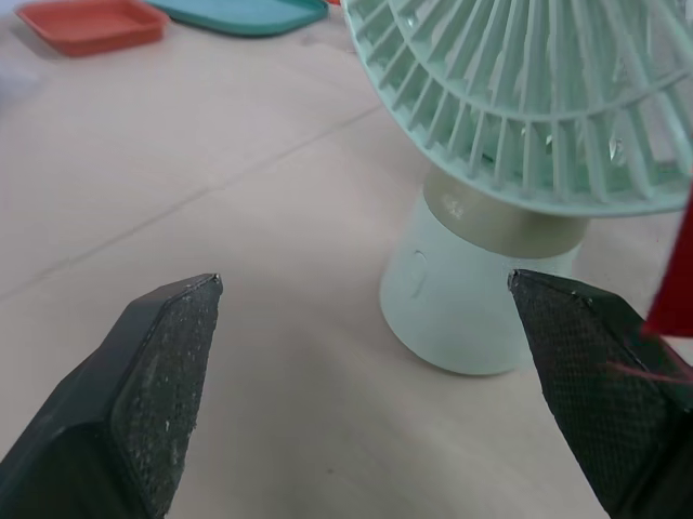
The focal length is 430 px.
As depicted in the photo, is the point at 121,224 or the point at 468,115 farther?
the point at 121,224

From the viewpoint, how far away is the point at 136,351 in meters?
0.063

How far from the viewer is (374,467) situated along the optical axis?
153mm

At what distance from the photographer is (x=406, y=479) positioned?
151 mm

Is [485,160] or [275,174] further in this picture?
[275,174]

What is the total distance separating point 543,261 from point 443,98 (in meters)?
0.072

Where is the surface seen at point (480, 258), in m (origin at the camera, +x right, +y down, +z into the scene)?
(0.048, 0.001, 0.153)

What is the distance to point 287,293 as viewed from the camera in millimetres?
207

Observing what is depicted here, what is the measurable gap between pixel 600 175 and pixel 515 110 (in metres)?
0.024

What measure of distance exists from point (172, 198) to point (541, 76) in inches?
8.61

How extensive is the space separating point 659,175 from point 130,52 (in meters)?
0.456

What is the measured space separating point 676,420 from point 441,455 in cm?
11.6

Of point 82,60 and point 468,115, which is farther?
point 82,60

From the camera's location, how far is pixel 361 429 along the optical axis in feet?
0.533

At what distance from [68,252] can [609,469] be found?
24.2 centimetres

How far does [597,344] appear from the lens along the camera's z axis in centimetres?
6.9

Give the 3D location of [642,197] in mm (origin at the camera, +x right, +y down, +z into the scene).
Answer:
(58, -12, 83)

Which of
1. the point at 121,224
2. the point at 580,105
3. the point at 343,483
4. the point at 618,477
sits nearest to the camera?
the point at 618,477

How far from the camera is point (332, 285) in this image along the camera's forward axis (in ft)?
0.701

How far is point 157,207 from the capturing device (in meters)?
0.249

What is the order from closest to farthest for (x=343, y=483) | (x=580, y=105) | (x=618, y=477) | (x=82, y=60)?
(x=618, y=477) → (x=580, y=105) → (x=343, y=483) → (x=82, y=60)

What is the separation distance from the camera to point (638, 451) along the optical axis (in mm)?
61

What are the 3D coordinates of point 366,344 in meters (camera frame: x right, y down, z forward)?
(0.009, 0.039, 0.191)
